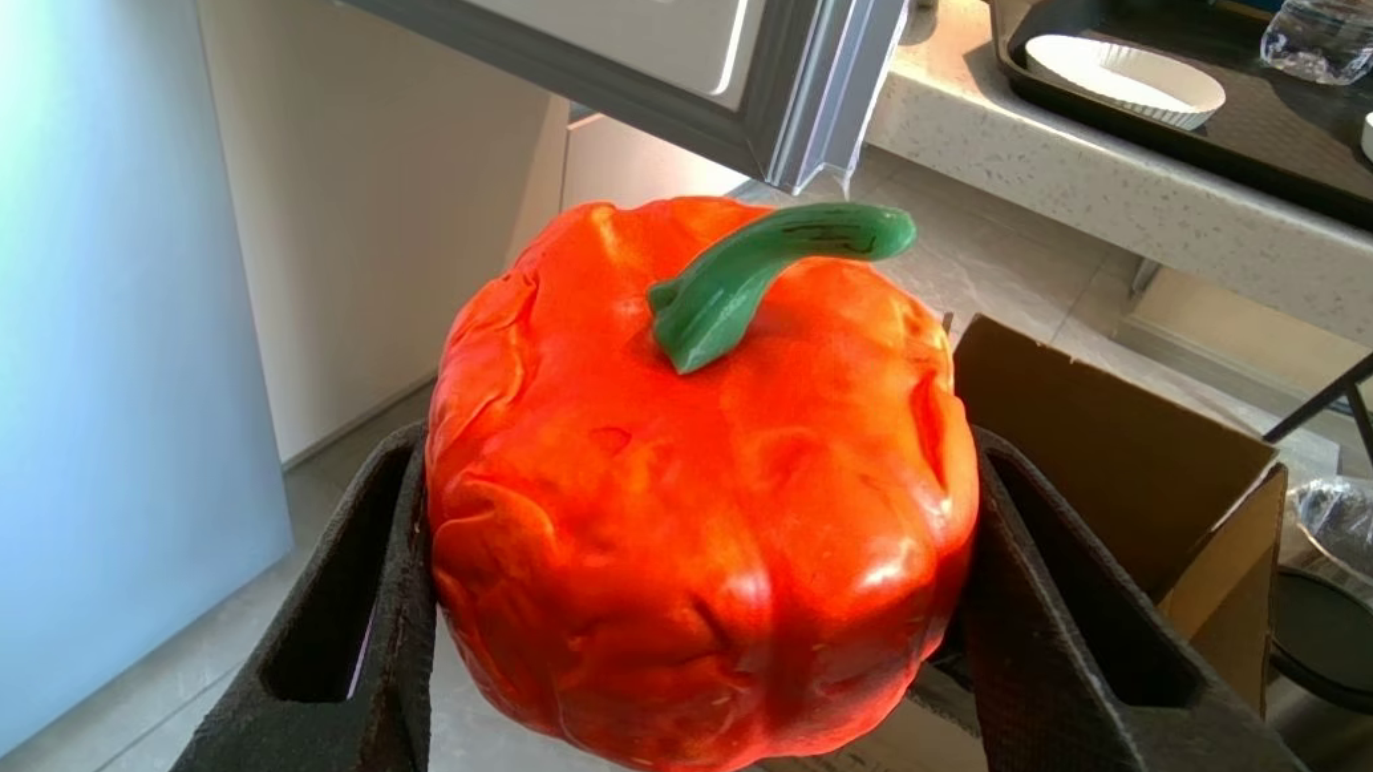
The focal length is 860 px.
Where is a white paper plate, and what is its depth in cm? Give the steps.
Pixel: (1108, 69)
Opposite edges: (1027, 43), (1218, 107)
Size in the image = √((1218 − 1027)² + (107 − 43)²) = 201 px
Actual size ≈ 10.7 cm
Depth = focal length × actual size / size in the image = 860 × 10.7 / 201 = 45.8 cm
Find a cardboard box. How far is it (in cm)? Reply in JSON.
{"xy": [1161, 475], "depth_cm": 105.1}
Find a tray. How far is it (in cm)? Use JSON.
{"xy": [1291, 120], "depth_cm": 47.9}
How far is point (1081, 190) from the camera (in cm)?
43.1
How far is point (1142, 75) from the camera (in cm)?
48.6
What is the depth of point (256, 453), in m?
1.010
